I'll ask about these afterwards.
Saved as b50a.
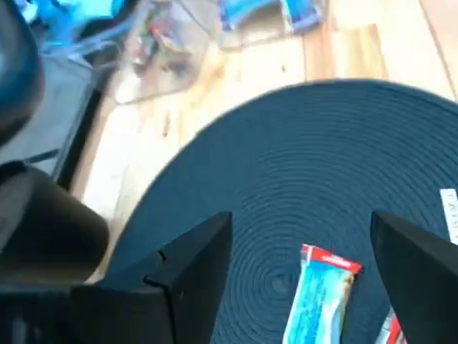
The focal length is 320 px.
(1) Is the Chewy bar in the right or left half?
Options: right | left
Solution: right
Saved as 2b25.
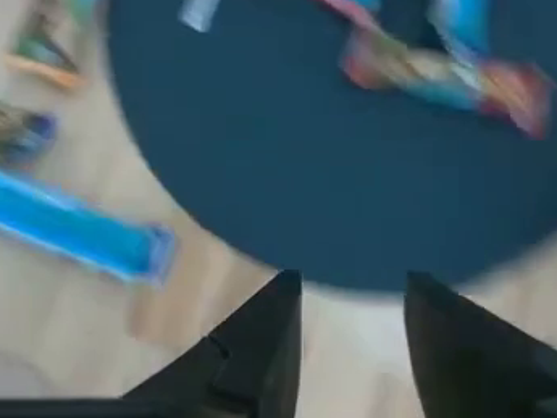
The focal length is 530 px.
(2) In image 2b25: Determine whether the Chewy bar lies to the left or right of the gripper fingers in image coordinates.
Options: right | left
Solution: left
